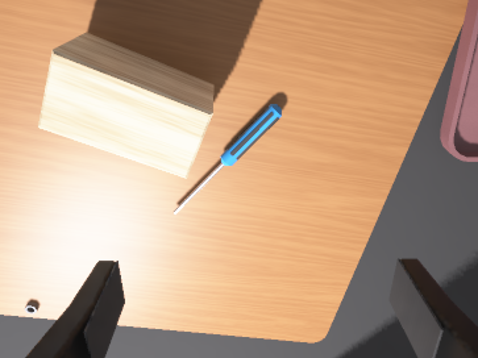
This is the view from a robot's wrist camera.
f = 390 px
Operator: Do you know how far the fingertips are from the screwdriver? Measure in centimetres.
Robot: The fingertips are 13.4 cm from the screwdriver.
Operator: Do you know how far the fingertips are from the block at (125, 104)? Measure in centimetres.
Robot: The fingertips are 11.5 cm from the block at (125, 104).
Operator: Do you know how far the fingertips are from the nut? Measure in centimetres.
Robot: The fingertips are 27.5 cm from the nut.
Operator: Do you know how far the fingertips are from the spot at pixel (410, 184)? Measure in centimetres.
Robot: The fingertips are 20.5 cm from the spot at pixel (410, 184).
